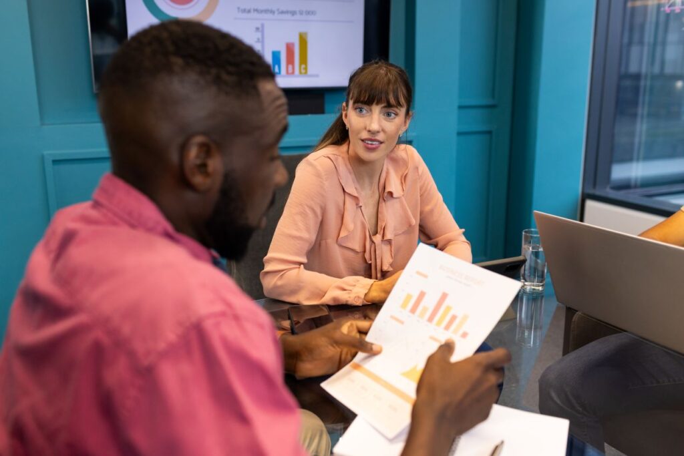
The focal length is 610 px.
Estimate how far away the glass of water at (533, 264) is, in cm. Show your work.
Edge pixels: (533, 228), (533, 292)
True span ≈ 18.3 cm
Span in the image = 292 - 228 = 64 px
Depth = focal length × true span / span in the image = 610 × 18.3 / 64 = 174.4 cm
